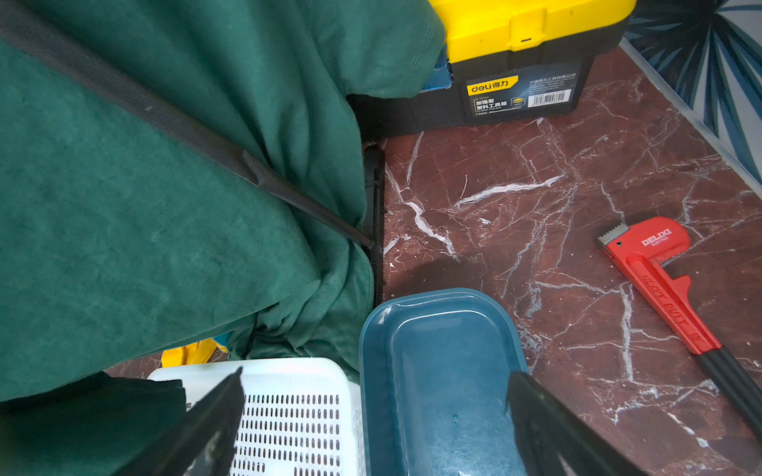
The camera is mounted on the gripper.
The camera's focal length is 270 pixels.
- I need to center on the red pipe wrench. Shift left or right? Tell me briefly.
- Right, judging by the image.
- How far must the end effector move forward until its tips are level with the white perforated basket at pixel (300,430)? Tell me briefly.
- 13.9 cm in the pointing direction.
- Find the left/right offset of the blue tray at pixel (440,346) relative to the tips of the gripper. Answer in a sentence.
- I'd say 7.9 cm right.
- Up or down, going by the wrist camera, to point the end effector at the white perforated basket? Answer in a sentence.
- Shift down.
- What is the forward (approach-axis) distance from the jaw tips to the red pipe wrench? Tell me briefly.
- 16.6 cm.
- What forward distance along the approach axis separates the fingertips from the blue tray? Answer in a sentence.
- The blue tray is 17.2 cm ahead.
- In the left-right direction, how far is the white perforated basket from the fingers? Tell me briefly.
- 9.7 cm left.
